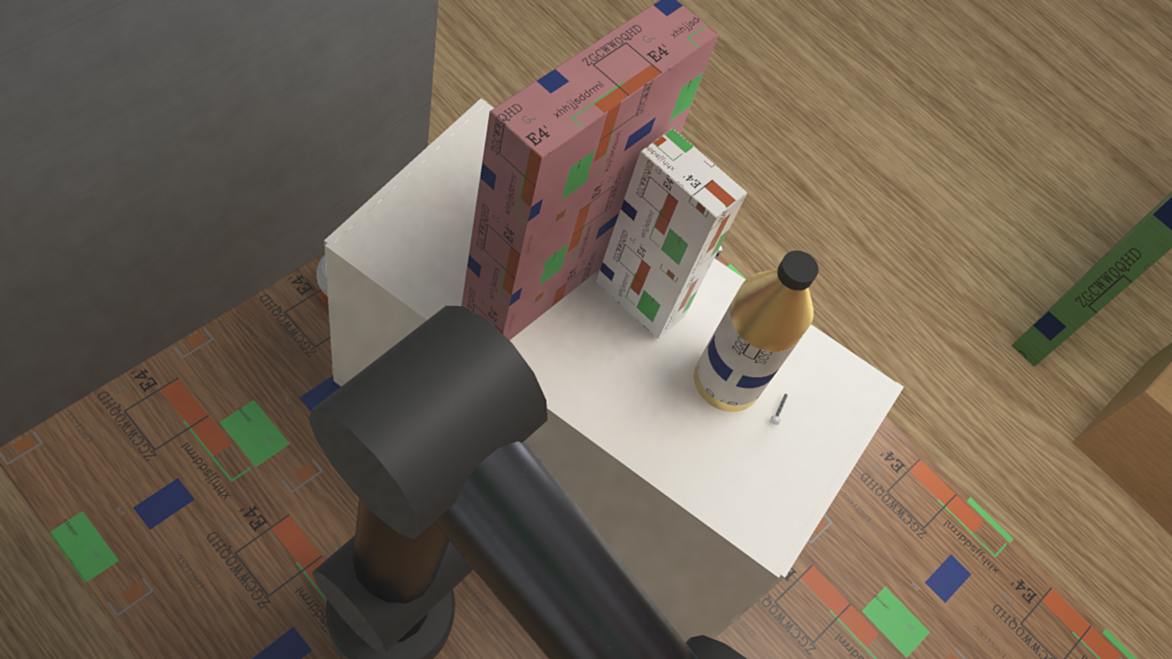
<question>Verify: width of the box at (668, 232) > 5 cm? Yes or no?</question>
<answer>Yes</answer>
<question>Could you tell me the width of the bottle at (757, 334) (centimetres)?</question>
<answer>roughly 6.5 cm</answer>
